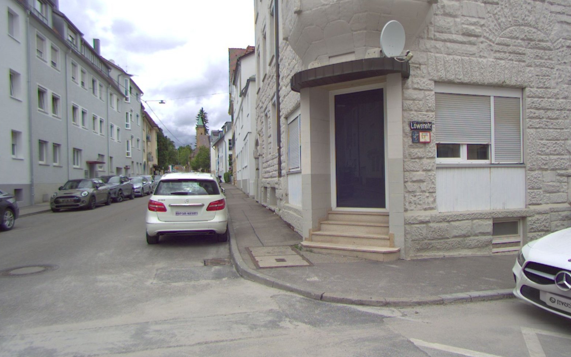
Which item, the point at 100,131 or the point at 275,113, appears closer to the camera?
the point at 275,113

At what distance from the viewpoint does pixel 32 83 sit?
20.0 m

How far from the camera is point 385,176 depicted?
6.36m

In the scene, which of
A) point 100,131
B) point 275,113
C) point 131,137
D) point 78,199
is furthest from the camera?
point 131,137

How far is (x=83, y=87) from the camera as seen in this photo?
1084 inches

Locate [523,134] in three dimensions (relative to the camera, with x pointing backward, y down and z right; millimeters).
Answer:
(-7356, -875, 4915)

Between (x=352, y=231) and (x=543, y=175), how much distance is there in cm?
435

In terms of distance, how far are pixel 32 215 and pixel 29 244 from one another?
7.69 m

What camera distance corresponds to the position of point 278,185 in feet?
35.0

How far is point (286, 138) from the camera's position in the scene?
33.7 ft

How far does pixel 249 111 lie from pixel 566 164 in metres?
16.4

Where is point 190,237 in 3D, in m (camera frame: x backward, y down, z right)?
(-8.71, 1.37, -2.27)

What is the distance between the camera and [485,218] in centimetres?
693

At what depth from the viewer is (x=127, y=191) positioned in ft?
77.9

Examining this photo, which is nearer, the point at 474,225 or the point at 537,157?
the point at 474,225

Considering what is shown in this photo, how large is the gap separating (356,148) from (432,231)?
82.4 inches

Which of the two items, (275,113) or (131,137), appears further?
(131,137)

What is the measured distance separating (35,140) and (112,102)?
15135 millimetres

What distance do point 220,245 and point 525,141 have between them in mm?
6750

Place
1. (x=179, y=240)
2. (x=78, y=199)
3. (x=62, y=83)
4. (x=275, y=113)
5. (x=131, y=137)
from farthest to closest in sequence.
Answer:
(x=131, y=137) > (x=62, y=83) > (x=78, y=199) > (x=275, y=113) > (x=179, y=240)

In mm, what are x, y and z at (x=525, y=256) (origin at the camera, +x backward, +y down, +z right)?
(-3951, 828, 2672)

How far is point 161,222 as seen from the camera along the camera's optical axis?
7.46m

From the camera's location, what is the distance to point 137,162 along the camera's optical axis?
4559cm
